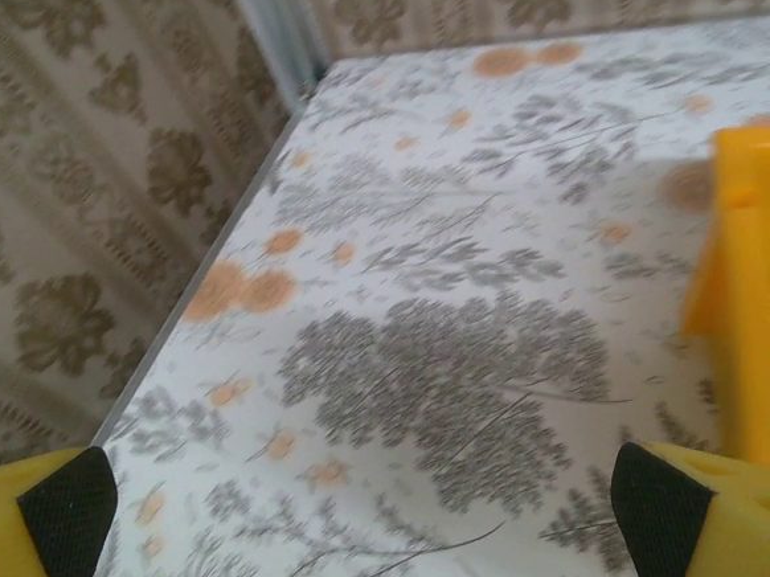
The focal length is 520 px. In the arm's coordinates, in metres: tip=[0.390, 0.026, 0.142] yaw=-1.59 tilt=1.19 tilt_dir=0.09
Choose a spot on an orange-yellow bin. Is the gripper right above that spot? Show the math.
Orange-yellow bin: pixel (738, 310)
Spot straight below the gripper: below the image
Gap right in the image ≈ 0.096 m
Gap up in the image ≈ 0.050 m
Image right, in the arm's axes = (cos(yaw), sin(yaw)) = (cos(-1.59), sin(-1.59)) = (-0.019, -1.000)
Image up, in the arm's axes = (-sin(yaw), cos(yaw)) = (1.000, -0.019)
Move = gap right × image right + gap up × image up = 0.096 × (-0.019, -1.000) + 0.050 × (1.000, -0.019) = (0.048, -0.097) m
New position = tip + move = (0.390, 0.026) + (0.048, -0.097) = (0.438, -0.071) m
Distance to move = √(0.048² + (-0.097)²) = 0.108 m
Lined up (within 0.02 m)? 0.108 ≥ 0.02, so no
